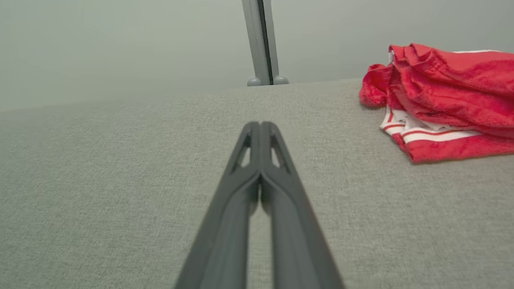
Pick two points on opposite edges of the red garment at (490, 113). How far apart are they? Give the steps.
Physical size ~ 9.9 cm
Edges: (487, 51), (493, 153)
Size in pixels = sqrt((493 - 487)**2 + (153 - 51)**2) = 102 px
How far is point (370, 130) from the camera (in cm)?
31.2
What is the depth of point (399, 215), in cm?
21.8
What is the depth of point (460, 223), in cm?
20.5
